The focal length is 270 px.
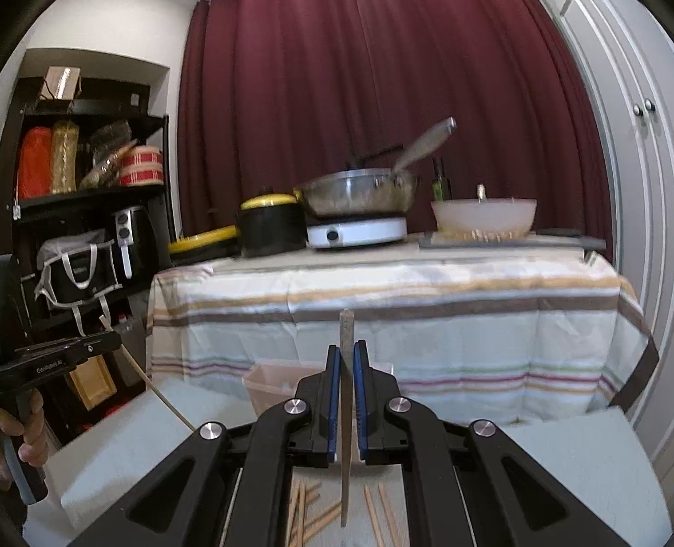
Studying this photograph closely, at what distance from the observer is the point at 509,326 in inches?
14.74

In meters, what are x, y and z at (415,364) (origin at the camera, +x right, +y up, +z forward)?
(0.139, -0.161, 0.450)

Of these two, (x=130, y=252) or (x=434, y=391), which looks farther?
(x=130, y=252)

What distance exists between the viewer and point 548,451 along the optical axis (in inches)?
9.11

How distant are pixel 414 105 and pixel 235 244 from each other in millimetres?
799

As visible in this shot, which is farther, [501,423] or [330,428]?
[501,423]

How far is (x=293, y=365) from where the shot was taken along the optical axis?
35.9 centimetres

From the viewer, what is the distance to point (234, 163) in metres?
1.128

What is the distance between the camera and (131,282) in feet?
2.740

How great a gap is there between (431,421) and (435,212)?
1.779 ft

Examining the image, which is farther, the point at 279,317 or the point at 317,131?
the point at 317,131

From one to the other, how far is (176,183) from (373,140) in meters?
0.935

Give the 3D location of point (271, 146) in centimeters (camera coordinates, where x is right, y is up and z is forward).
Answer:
(-28.4, 54.5, 105.2)

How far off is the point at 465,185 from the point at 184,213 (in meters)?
1.234

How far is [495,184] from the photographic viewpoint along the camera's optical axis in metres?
0.797

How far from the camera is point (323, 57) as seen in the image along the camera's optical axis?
2.827 ft

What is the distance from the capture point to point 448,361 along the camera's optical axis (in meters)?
0.426
